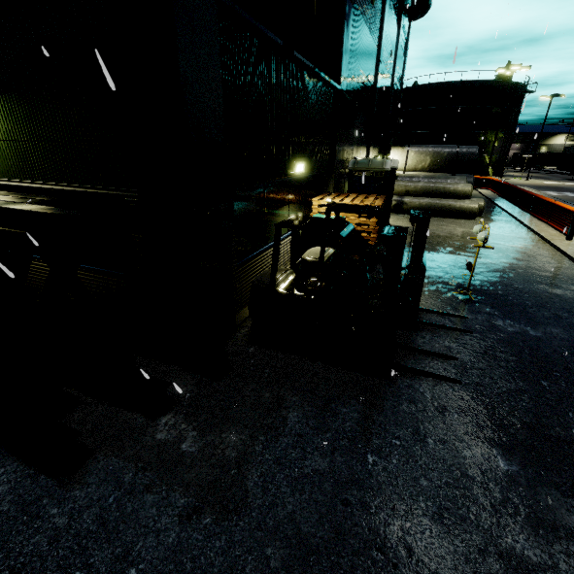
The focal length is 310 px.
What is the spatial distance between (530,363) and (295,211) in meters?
6.55

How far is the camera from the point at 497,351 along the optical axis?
556 centimetres

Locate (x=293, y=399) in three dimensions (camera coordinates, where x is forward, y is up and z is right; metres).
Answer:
(4.44, -1.60, 0.10)

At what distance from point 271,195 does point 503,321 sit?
5.84 meters

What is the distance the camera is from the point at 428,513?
3.07m

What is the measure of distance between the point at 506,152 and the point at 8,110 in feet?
192

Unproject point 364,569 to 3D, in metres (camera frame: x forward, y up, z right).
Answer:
(2.66, -2.41, 0.67)

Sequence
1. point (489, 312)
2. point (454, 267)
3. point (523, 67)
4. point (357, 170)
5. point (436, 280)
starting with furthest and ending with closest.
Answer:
point (523, 67), point (357, 170), point (454, 267), point (436, 280), point (489, 312)

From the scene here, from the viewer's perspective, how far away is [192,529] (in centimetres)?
293

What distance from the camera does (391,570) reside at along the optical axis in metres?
2.65

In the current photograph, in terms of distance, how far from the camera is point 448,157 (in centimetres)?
2060

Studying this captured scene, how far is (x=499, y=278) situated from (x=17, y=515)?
10.7 m

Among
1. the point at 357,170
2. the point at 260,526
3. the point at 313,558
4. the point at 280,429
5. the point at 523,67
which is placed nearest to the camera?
the point at 313,558

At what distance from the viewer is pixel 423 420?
4.12 metres

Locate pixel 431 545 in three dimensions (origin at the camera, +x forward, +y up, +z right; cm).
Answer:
(282, -234, 132)

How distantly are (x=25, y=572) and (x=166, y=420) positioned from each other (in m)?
1.70

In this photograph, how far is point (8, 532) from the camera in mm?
2913

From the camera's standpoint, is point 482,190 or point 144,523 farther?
point 482,190

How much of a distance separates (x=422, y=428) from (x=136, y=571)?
335cm

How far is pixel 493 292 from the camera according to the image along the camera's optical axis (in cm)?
787

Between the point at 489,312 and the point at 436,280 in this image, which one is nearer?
the point at 489,312

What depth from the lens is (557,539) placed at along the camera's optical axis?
286 cm

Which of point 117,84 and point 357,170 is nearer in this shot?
point 117,84
